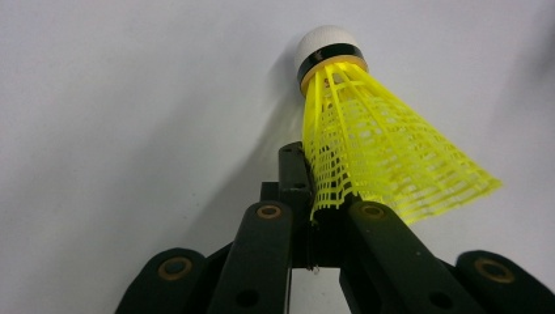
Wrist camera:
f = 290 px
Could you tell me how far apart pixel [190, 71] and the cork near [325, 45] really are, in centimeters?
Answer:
About 6.1 cm, straight-line.
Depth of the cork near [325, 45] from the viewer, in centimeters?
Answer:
Estimated at 8.5 cm.
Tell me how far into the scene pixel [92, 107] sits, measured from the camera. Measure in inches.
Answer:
Roughly 4.4 in from the viewpoint.
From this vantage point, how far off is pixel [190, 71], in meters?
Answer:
About 0.119 m from the camera.
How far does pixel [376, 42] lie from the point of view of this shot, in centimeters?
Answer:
Pixel [376, 42] sits about 13.4 cm away.
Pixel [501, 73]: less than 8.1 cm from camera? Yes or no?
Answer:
no
